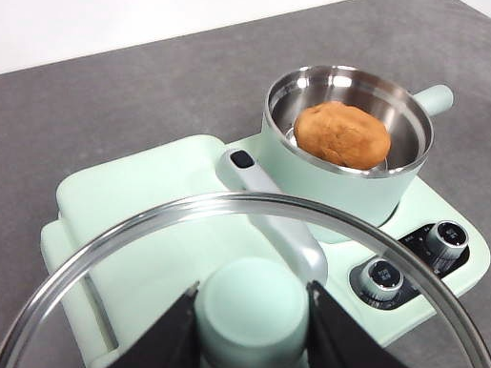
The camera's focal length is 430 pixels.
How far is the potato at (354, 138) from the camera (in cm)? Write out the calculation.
Real size ≈ 8.9 cm
Opposite edges: (296, 119), (389, 150)
Size in pixels = √((389 - 296)² + (150 - 119)²) = 98 px
Depth = focal length · real size / size in pixels = 430 · 8.9 / 98 = 39.1 cm
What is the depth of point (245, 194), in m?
0.19
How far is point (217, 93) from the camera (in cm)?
63.2
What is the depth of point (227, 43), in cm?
72.6
